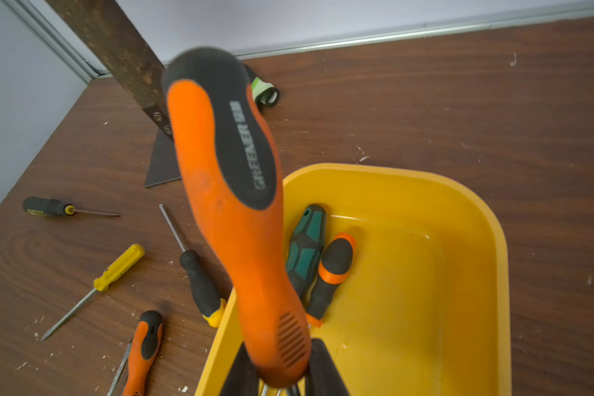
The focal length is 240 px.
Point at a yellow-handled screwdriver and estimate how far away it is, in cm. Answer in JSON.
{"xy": [133, 254], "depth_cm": 31.0}
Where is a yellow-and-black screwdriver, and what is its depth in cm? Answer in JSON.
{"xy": [38, 205], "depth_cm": 41.6}
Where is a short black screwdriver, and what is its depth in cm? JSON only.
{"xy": [208, 299], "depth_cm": 24.1}
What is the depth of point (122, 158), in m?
0.447
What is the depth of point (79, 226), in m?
0.398
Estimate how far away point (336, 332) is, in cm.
21.0
